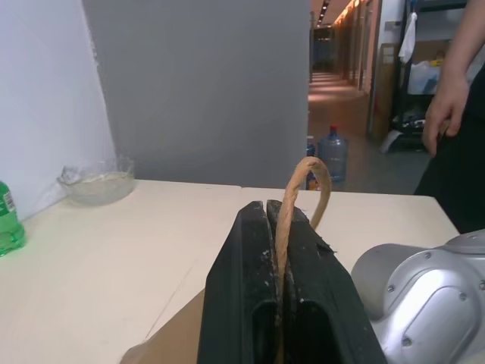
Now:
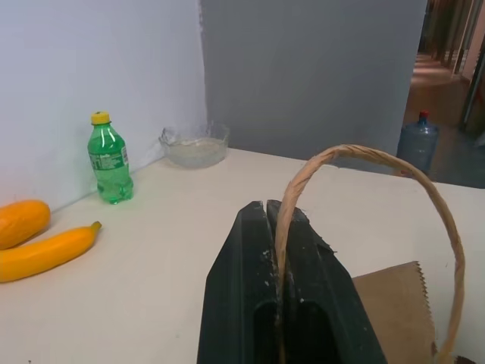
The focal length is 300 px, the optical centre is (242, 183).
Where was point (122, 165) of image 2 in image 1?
[7, 212]
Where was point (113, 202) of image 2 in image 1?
[1, 253]
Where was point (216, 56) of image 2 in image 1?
[117, 89]
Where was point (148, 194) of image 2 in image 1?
[44, 240]
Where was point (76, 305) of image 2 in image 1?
out of view
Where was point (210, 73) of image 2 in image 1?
[113, 106]
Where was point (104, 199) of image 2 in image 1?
out of view
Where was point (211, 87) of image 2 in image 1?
[117, 119]
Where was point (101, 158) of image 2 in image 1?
out of view
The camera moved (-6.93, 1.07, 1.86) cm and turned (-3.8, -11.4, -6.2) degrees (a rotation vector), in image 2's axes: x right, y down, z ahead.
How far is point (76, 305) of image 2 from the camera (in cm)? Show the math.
Same point in image 1: out of view, so can't triangulate
Estimated depth ≈ 33.7 cm
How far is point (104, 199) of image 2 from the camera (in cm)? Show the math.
Same point in image 1: out of view, so can't triangulate
Estimated depth ≈ 55.0 cm
